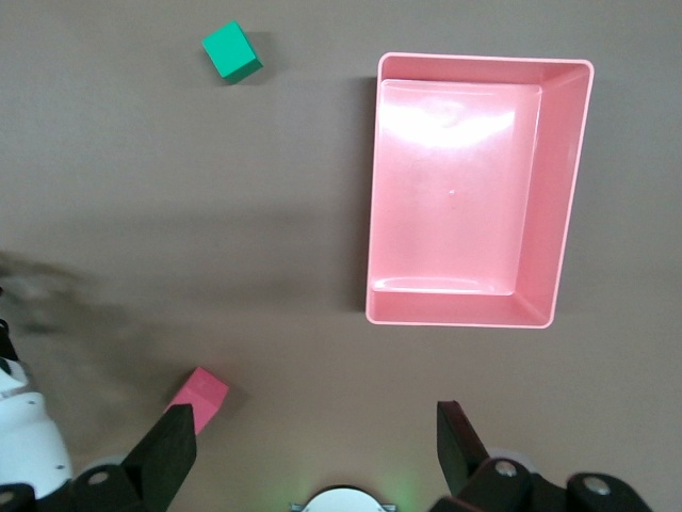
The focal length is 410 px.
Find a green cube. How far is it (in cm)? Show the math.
Pixel: (230, 52)
Edge pixels: (214, 63), (248, 43)
Apparent size = √((248 − 214)² + (63 − 43)²) = 39 px
True size ≈ 4.8 cm
Depth = focal length × true size / apparent size = 410 × 4.8 / 39 = 50.5 cm
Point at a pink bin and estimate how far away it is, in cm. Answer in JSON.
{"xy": [480, 139], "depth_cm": 56.9}
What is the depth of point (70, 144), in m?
0.571
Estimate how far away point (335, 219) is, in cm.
59.7
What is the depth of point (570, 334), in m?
0.640
